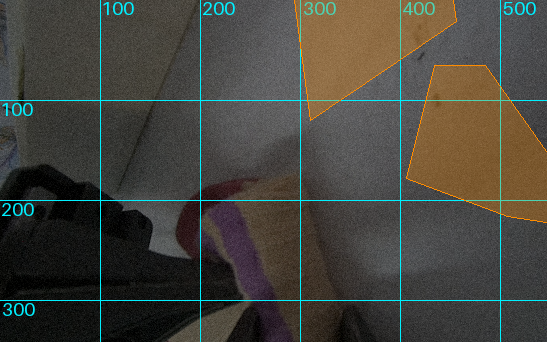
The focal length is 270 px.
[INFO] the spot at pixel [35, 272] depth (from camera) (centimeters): 10
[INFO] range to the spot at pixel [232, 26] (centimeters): 13
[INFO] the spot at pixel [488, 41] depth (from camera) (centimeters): 6
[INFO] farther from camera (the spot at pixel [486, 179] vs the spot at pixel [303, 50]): spot at pixel [303, 50]
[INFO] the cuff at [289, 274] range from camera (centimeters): 9
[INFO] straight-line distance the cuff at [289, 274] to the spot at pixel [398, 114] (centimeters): 6
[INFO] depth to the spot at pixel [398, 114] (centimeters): 8
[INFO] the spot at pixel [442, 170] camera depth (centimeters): 7
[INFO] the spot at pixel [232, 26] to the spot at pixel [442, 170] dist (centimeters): 11
